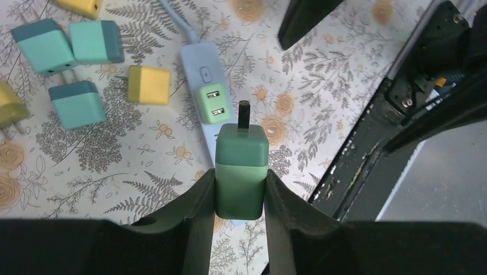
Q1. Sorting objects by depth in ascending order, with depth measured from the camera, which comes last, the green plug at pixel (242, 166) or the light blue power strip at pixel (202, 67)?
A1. The light blue power strip

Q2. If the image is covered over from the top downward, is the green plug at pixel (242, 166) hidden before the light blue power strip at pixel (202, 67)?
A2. No

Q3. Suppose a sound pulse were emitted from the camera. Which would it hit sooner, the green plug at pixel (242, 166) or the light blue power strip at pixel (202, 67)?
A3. The green plug

